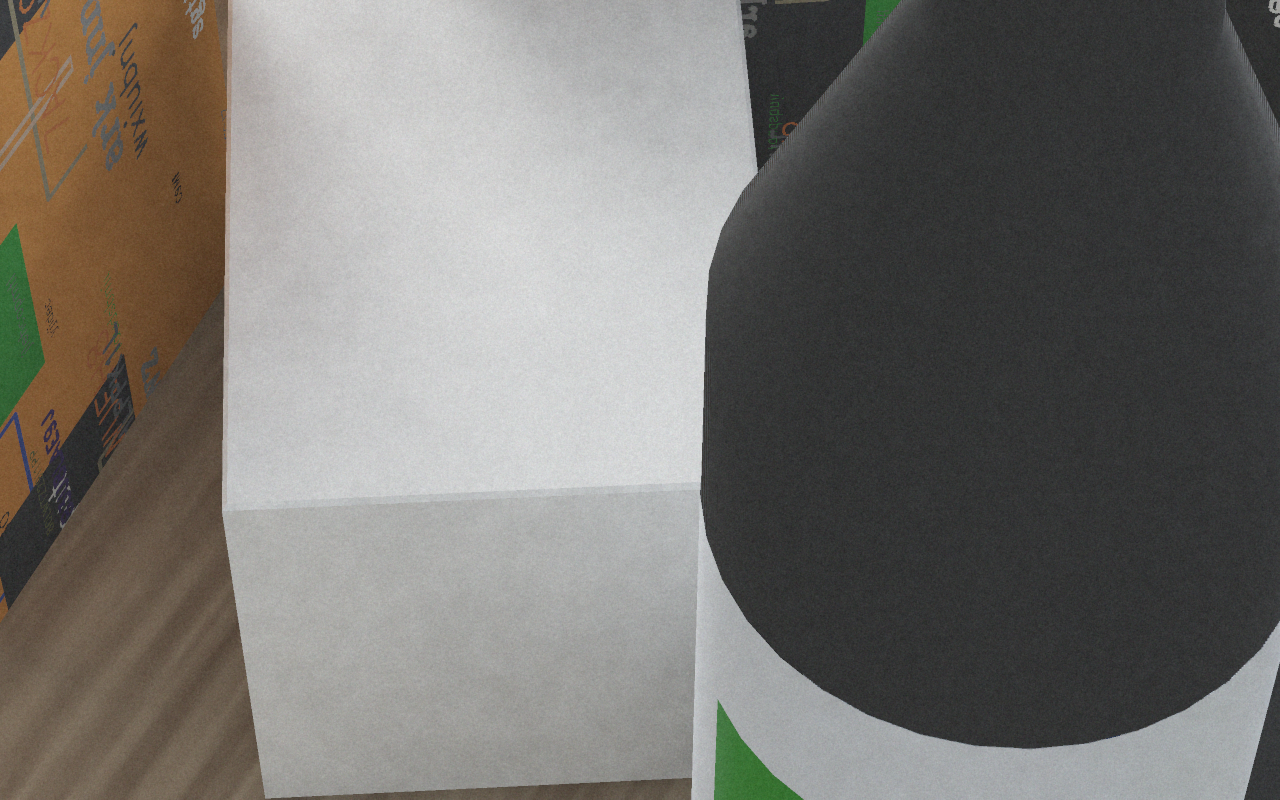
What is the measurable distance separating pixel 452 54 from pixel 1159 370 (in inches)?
8.69

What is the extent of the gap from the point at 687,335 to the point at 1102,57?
192 mm

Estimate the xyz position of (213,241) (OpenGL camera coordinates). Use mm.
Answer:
(-76, 28, -659)

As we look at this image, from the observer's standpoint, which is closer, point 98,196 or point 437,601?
point 437,601

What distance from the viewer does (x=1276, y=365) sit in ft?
1.339

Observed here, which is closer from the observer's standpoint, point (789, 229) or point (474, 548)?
point (789, 229)

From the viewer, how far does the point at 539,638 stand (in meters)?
0.572

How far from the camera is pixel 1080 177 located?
384 millimetres

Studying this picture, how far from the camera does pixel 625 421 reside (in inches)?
21.64

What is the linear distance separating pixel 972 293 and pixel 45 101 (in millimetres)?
224

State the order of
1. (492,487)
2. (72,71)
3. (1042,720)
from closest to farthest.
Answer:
(1042,720), (492,487), (72,71)

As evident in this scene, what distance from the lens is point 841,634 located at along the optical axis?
431 mm

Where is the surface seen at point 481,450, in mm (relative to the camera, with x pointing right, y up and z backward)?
(-24, -7, -546)

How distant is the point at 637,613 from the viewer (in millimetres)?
568

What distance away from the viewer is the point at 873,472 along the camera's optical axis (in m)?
0.409

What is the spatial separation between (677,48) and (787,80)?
73mm

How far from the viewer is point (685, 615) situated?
0.570 m

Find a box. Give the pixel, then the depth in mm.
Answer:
(472, 381), 554 mm
